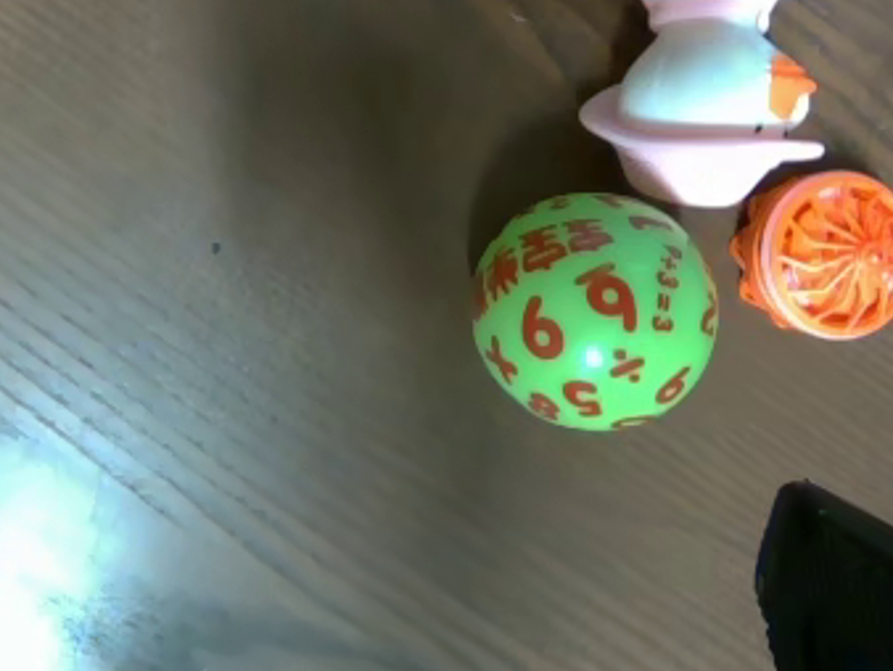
- What is the depth gap between the gripper fingertips and the orange disc @ (828, 239), along the approach direction only?
A. 33 centimetres
B. 16 centimetres
C. 8 centimetres
- B.
- Which side of the fingers is the green ball @ (593, 286) on, and how far over?
A. 6 centimetres left
B. 6 centimetres right
- B.
- Is the orange disc @ (828, 239) leftward or rightward of the gripper?
A. left
B. right
- B.
